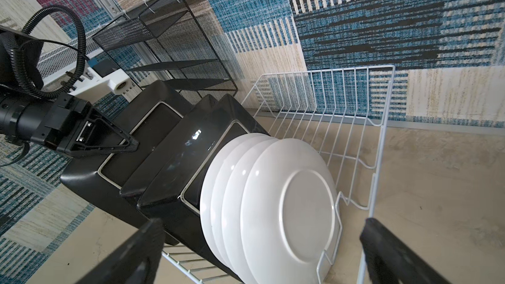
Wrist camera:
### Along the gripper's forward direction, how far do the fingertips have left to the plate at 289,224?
About 11.4 centimeters

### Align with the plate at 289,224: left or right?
Right

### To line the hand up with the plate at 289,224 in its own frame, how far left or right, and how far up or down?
Right: 3.2 centimeters, down: 14.4 centimeters

